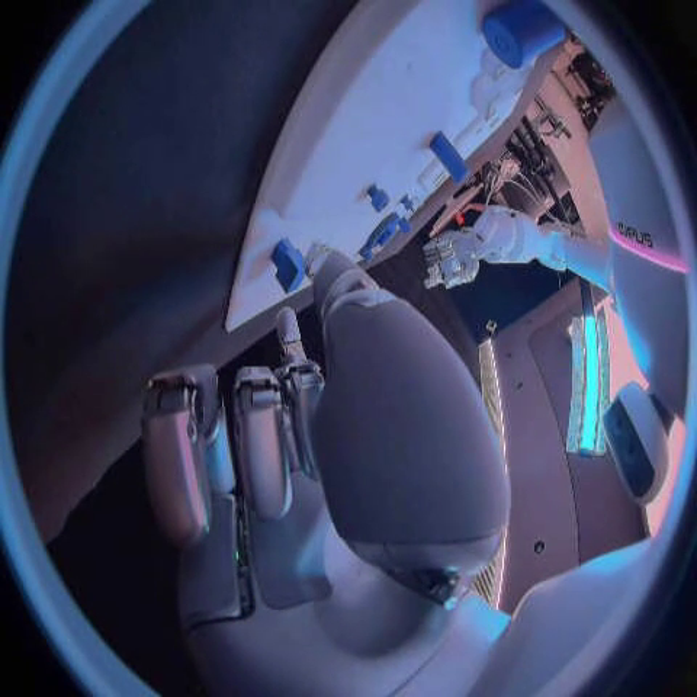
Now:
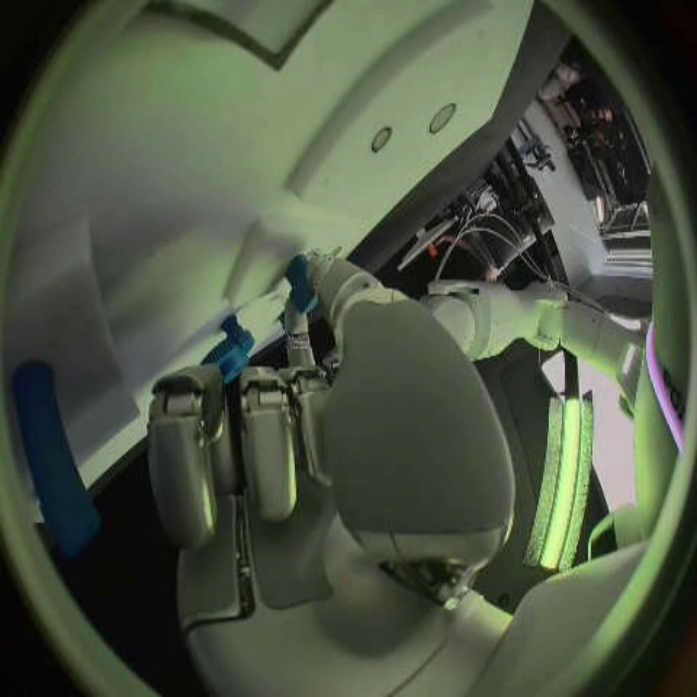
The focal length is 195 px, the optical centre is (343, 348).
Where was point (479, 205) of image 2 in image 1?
[502, 172]
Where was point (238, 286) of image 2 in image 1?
[428, 174]
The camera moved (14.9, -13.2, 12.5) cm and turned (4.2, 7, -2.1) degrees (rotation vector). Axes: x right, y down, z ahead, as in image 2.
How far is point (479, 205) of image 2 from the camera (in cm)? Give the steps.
Match in image 1: (502, 172)
Lens distortion: too large to triangulate
Depth: about 100.4 cm
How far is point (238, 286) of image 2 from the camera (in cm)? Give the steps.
Match in image 1: (428, 174)
Lens distortion: too large to triangulate
Depth: about 9.8 cm
